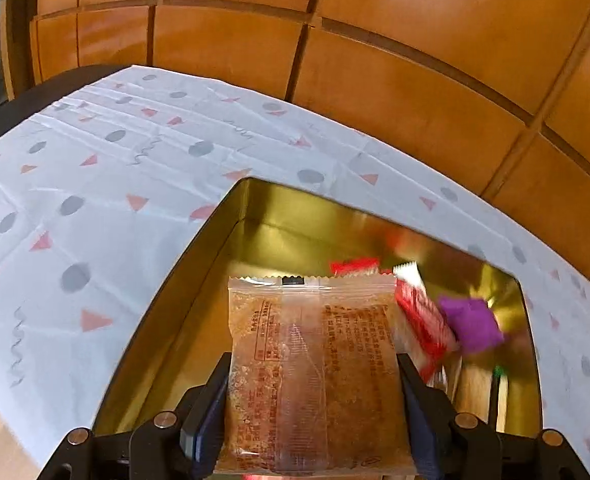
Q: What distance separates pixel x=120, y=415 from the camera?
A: 145 millimeters.
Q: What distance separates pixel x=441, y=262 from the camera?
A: 264 millimeters.
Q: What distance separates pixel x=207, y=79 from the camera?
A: 536 millimeters.
